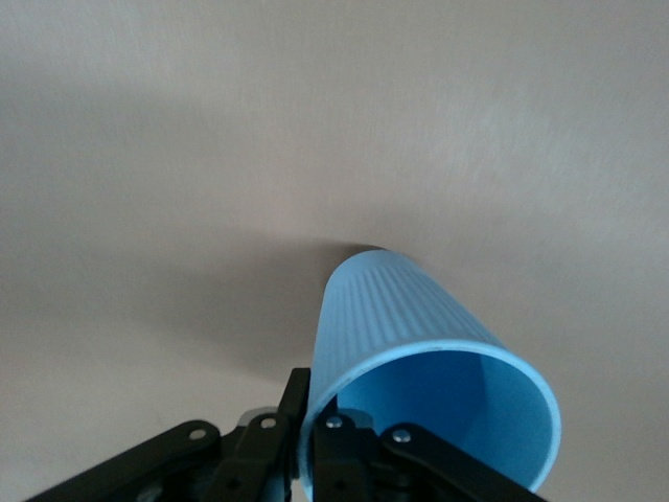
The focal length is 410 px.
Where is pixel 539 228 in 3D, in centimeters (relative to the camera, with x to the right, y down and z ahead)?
(10.9, -1.5, 21.8)

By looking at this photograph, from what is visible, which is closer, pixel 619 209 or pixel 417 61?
pixel 417 61

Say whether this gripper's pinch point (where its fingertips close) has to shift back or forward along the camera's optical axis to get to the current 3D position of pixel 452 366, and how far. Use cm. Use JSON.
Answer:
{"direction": "forward", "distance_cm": 2.0}

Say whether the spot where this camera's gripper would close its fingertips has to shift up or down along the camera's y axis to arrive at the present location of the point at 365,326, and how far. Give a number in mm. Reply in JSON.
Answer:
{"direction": "up", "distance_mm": 40}

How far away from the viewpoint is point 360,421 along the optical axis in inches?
4.90

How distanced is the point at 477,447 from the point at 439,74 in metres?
0.16

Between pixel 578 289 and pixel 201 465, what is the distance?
21.6 cm

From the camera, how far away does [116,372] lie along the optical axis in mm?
226

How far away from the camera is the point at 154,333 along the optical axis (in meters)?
0.22

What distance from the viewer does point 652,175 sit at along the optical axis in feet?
0.70

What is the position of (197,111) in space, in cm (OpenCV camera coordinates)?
(-6.6, -6.8, 19.0)

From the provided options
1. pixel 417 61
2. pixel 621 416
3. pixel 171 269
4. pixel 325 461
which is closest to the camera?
pixel 325 461

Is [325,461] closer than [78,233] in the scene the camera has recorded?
Yes

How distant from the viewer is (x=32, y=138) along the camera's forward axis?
7.41 inches

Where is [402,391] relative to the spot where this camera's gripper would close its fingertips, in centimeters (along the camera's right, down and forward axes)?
(4.1, 0.3, 2.8)

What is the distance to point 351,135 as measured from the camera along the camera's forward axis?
0.650 ft

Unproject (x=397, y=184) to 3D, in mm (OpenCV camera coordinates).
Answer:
(30, -36, 206)

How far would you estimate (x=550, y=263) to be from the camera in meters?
0.22

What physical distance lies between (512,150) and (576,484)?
231 mm

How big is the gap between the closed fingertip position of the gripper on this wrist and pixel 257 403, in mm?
85

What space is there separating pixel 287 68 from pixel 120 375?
188mm

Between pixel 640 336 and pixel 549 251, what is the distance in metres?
0.09

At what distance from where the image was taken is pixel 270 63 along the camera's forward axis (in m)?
0.19

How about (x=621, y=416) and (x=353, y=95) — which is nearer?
(x=353, y=95)

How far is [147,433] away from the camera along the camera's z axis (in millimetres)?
238

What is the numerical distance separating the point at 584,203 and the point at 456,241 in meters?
0.07

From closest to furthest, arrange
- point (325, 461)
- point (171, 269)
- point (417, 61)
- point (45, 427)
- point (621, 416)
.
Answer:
point (325, 461) → point (417, 61) → point (171, 269) → point (45, 427) → point (621, 416)
